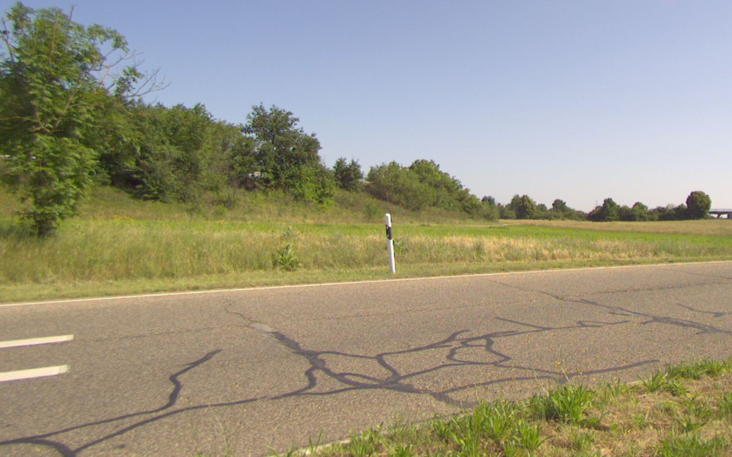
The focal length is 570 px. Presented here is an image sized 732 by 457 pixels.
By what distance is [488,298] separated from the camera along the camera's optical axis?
27.8 ft

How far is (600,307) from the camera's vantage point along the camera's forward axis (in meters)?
7.63

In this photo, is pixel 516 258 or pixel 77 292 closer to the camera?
pixel 77 292

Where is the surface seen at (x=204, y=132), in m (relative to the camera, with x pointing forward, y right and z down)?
(47.18, -12.80, -7.42)

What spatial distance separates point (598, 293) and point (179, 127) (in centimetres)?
4513

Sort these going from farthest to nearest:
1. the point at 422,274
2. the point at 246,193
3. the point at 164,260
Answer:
the point at 246,193, the point at 164,260, the point at 422,274

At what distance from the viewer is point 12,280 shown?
10.5 m

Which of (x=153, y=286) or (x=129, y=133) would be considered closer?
(x=153, y=286)

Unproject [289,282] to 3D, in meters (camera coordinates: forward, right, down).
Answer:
(10.07, -1.29, 0.90)

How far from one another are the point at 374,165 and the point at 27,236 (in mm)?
60247

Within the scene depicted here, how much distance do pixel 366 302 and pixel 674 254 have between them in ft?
32.5

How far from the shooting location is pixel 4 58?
11.4 m

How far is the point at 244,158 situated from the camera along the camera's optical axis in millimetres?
54269

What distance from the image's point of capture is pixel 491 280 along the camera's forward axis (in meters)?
10.3

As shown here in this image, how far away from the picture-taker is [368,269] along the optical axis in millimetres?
11719

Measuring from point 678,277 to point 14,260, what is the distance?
12.4 meters

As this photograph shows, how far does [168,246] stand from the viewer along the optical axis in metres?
12.2

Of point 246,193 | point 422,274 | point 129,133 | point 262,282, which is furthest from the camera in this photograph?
point 246,193

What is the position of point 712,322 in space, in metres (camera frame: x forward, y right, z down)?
(6.70, 4.28, 1.12)

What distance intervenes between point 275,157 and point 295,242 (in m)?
46.1

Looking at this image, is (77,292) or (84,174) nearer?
(77,292)

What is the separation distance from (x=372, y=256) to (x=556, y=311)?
6199 mm

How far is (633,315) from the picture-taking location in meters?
7.15
